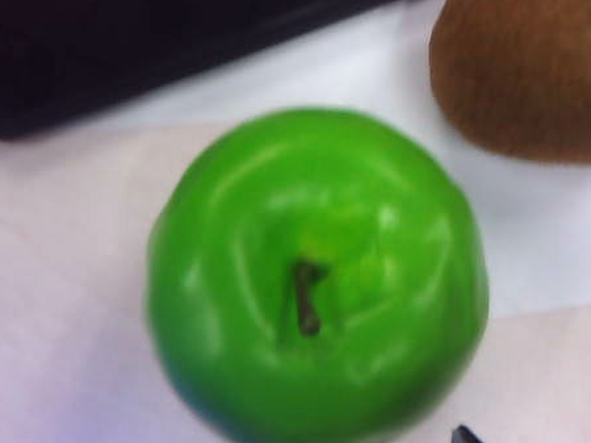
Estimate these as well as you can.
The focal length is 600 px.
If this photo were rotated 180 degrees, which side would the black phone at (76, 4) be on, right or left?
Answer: right
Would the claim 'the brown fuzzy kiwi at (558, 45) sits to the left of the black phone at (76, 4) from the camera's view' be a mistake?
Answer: yes
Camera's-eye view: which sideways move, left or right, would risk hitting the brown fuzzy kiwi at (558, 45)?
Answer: right
